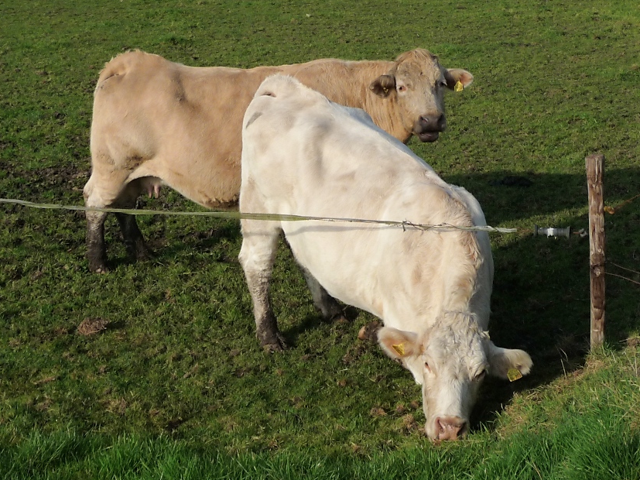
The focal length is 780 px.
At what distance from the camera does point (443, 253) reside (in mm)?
5549

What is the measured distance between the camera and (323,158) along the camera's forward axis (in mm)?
6649

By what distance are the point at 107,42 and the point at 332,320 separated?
566 inches

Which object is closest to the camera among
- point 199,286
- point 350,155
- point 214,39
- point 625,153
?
point 350,155

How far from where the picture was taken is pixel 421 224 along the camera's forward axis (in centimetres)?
563

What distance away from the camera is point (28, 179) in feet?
38.0

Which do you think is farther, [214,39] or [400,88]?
[214,39]

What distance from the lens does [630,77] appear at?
15.7 metres

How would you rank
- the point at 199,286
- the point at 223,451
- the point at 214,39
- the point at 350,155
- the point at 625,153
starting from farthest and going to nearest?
1. the point at 214,39
2. the point at 625,153
3. the point at 199,286
4. the point at 350,155
5. the point at 223,451

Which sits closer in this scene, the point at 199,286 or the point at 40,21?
the point at 199,286

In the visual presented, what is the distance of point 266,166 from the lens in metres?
7.06

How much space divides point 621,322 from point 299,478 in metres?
3.48

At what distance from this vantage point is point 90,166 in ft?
40.1

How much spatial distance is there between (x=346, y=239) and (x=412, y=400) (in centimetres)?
138

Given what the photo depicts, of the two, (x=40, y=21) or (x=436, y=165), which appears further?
(x=40, y=21)

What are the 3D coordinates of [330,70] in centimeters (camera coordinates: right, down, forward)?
(12, -199, 914)

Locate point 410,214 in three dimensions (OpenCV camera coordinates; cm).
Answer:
(67, -19, 582)

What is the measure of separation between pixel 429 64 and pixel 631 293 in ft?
12.0

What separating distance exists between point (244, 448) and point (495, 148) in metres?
8.24

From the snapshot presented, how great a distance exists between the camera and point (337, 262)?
6.35 metres

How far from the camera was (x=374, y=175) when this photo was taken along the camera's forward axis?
6295 millimetres

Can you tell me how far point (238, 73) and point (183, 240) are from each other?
2.25 metres

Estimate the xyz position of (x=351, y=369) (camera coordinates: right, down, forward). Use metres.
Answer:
(0.28, 1.14, 6.87)
